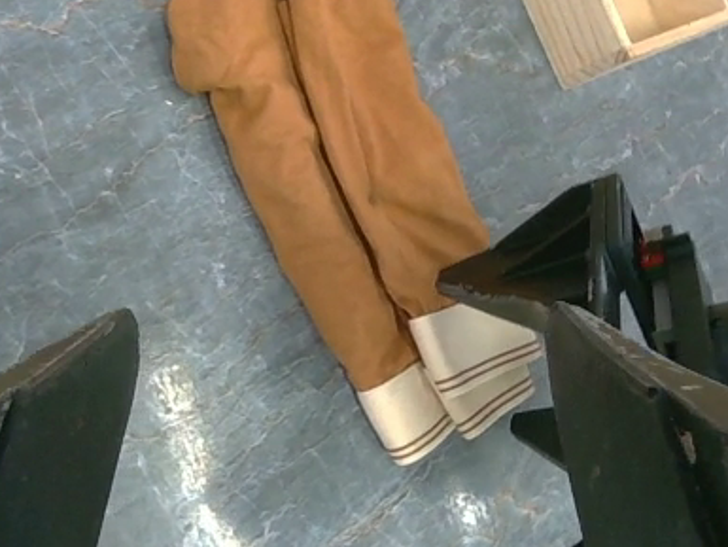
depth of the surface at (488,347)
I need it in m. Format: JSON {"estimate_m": 0.329}
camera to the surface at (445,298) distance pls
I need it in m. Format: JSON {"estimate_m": 0.322}
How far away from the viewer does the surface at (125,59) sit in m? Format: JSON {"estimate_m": 0.293}
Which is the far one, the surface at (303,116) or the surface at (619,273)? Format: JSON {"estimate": "surface at (303,116)"}
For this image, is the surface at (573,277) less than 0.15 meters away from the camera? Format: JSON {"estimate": false}
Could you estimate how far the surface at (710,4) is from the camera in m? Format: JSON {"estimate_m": 0.446}
